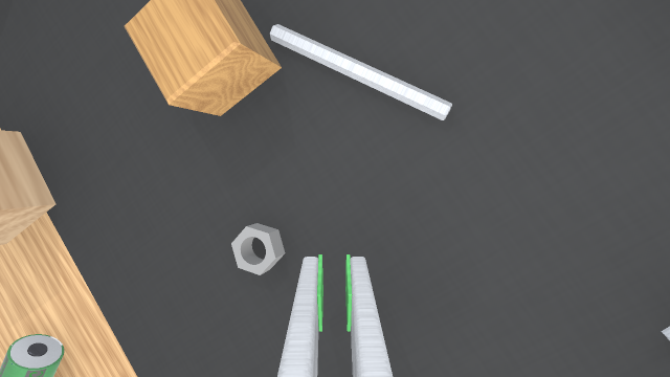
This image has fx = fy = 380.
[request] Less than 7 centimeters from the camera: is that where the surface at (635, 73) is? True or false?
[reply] False
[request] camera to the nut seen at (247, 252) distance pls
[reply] 14 centimeters
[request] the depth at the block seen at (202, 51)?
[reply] 11 centimeters
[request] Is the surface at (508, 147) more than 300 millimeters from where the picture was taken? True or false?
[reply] False
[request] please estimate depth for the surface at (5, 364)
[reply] 16 centimeters
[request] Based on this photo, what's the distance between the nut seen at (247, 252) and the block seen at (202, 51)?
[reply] 7 centimeters
